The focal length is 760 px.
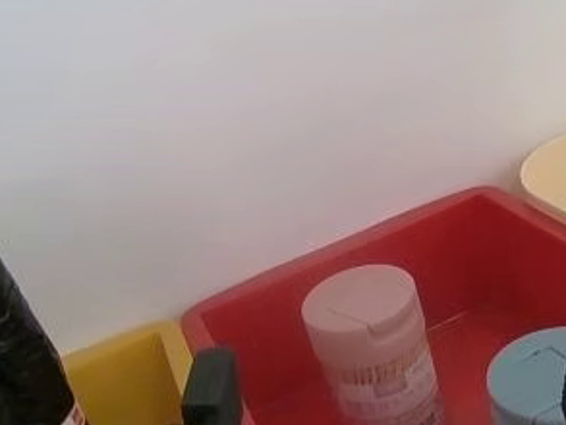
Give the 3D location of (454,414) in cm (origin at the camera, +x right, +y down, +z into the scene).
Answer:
(8.4, 9.9, 35.8)

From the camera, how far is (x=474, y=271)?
422 mm

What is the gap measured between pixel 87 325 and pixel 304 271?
0.107 m

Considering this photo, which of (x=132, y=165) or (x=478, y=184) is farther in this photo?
(x=478, y=184)

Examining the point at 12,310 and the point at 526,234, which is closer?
the point at 12,310

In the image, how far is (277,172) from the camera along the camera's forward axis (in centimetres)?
38.6

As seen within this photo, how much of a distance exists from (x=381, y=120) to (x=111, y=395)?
19.3 cm

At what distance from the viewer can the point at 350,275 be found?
33.9 centimetres

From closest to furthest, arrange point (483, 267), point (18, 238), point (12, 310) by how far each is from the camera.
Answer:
1. point (12, 310)
2. point (18, 238)
3. point (483, 267)

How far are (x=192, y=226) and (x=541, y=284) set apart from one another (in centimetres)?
17.7

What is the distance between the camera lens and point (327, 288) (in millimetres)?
336

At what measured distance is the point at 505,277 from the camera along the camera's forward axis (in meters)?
0.409

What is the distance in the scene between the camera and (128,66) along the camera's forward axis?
35.0 cm

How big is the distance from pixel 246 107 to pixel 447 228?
12.6 centimetres

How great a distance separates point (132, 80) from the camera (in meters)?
0.352

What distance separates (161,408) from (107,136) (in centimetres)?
13.4

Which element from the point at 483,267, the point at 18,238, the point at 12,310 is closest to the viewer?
the point at 12,310

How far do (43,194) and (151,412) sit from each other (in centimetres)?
11.7

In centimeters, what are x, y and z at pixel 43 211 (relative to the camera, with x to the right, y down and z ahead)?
(-10.4, 0.1, 35.1)

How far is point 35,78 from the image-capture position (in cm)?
33.8

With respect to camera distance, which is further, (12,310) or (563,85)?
(563,85)

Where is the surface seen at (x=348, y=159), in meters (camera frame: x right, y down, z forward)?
(0.035, -0.027, 0.399)

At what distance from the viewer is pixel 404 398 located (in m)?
0.318
